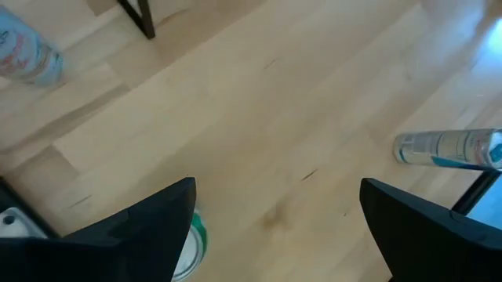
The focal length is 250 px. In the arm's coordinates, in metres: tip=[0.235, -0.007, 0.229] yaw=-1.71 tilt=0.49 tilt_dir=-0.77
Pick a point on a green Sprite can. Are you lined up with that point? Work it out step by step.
Green Sprite can: at (196, 242)
Going straight down, the gripper lands at: (207, 165)
Gap right in the image ≈ -0.024 m
Gap up in the image ≈ -0.062 m
Image right, in the arm's axes = (cos(yaw), sin(yaw)) = (cos(-1.71), sin(-1.71)) = (-0.139, -0.990)
Image up, in the arm's axes = (-sin(yaw), cos(yaw)) = (0.990, -0.139)
Move = gap right × image right + gap up × image up = -0.024 × (-0.139, -0.990) + (-0.062) × (0.990, -0.139) = (-0.058, 0.032) m
New position = tip + move = (0.235, -0.007) + (-0.058, 0.032) = (0.177, 0.025) m
Distance to move = √((-0.058)² + 0.032²) = 0.066 m
Lined up (within 0.02 m)? 0.066 ≥ 0.02, so no
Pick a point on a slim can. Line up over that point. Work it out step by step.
Slim can: at (464, 149)
Going straight down, the gripper lands at: (207, 165)
Gap right in the image ≈ 0.304 m
Gap up in the image ≈ 0.020 m
Image right, in the arm's axes = (cos(yaw), sin(yaw)) = (cos(-1.71), sin(-1.71)) = (-0.139, -0.990)
Image up, in the arm's axes = (-sin(yaw), cos(yaw)) = (0.990, -0.139)
Move = gap right × image right + gap up × image up = 0.304 × (-0.139, -0.990) + 0.020 × (0.990, -0.139) = (-0.022, -0.304) m
New position = tip + move = (0.235, -0.007) + (-0.022, -0.304) = (0.213, -0.311) m
Distance to move = √((-0.022)² + (-0.304)²) = 0.305 m
Lined up already (within 0.02 m)? 0.305 ≥ 0.02, so no
